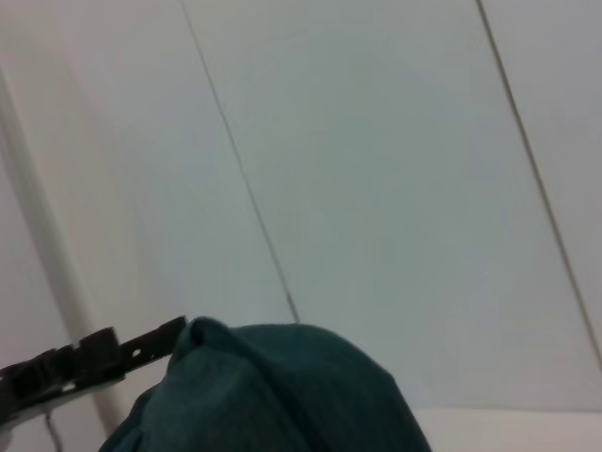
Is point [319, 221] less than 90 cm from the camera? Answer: yep
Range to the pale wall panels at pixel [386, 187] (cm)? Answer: 62.4
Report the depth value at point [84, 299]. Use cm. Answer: 136.7
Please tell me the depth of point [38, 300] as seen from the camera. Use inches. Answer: 52.1
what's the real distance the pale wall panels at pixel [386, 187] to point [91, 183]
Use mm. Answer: 717
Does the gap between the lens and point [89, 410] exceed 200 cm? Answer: nope
